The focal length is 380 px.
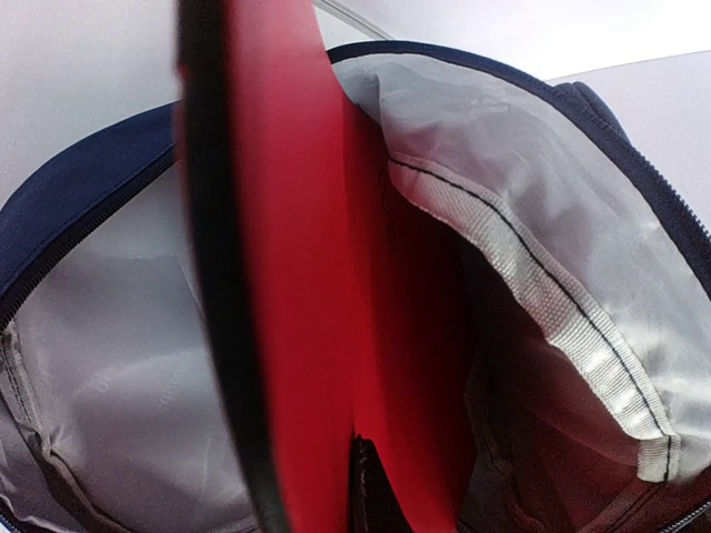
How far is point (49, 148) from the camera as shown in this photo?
172 millimetres

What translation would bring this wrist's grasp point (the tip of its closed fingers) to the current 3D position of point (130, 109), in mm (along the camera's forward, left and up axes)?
(117, 144, 152)

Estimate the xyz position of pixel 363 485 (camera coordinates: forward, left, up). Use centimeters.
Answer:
(7.0, -0.4, -4.8)

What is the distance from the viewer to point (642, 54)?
45.1 centimetres

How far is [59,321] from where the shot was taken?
165mm

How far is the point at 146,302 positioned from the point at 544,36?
621 mm

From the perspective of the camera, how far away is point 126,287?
19.6 centimetres

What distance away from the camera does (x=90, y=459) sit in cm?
16.2

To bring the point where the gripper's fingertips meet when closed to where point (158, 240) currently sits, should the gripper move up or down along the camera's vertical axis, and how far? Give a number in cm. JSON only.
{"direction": "up", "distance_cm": 6.4}

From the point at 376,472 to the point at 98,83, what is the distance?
262 mm

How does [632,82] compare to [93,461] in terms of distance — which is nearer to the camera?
[93,461]

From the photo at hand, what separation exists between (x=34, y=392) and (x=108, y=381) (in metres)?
0.05

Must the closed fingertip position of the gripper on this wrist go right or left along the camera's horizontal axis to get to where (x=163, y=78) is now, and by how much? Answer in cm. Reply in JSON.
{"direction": "left", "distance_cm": 13.0}

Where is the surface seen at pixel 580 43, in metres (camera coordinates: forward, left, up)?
(0.462, -0.379, 0.349)

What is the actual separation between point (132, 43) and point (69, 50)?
0.05 metres

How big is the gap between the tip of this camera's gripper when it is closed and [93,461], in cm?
17.4

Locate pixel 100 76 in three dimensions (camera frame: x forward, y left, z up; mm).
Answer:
(193, 162, 121)

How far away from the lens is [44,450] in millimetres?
144

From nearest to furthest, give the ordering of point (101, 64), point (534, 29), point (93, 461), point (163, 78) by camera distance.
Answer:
point (93, 461) → point (101, 64) → point (163, 78) → point (534, 29)

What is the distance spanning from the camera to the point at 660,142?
0.47m

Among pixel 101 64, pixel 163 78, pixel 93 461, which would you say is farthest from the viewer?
pixel 163 78

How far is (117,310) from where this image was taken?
190 mm

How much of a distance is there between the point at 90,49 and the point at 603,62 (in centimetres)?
74.1

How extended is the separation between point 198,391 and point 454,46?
0.57m

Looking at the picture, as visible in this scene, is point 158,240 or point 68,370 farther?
point 158,240

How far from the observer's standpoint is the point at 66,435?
0.509 ft

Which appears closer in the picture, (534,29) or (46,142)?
(46,142)
